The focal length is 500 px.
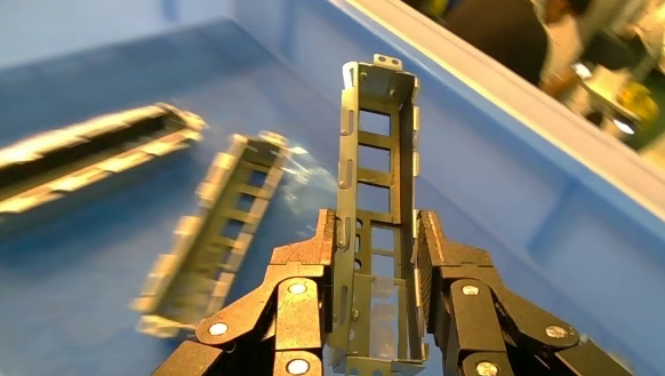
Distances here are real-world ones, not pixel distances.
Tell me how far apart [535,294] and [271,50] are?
0.937ft

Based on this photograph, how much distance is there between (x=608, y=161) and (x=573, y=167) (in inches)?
4.78

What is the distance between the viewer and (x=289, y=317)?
101 millimetres

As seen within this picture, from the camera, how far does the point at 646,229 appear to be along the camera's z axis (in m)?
0.254

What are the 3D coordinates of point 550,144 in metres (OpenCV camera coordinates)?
(0.123, -0.024, 0.279)

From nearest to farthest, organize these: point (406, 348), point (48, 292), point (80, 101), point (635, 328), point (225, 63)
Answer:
point (406, 348) → point (48, 292) → point (635, 328) → point (80, 101) → point (225, 63)

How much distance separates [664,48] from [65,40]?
7.691 feet

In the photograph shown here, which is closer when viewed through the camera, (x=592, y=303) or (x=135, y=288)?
(x=135, y=288)

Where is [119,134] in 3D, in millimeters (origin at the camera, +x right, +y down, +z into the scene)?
(-127, -32, 305)

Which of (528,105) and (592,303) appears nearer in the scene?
(592,303)

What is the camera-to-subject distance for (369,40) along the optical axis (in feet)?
1.138

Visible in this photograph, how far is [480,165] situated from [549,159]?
0.046 meters

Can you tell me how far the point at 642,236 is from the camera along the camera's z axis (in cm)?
25.6

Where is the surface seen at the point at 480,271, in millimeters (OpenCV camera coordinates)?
(36, 20, 118)

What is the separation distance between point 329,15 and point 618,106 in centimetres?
302.6

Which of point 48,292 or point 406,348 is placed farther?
point 48,292

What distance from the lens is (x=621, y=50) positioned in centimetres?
225.9

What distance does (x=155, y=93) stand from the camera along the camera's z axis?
36.5 cm

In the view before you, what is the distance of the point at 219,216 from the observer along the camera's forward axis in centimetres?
28.3

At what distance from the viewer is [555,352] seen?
90 millimetres

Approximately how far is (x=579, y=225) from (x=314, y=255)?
21.3 cm

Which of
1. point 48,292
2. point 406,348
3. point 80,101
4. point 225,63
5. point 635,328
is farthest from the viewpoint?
point 225,63

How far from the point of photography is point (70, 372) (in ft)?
0.707
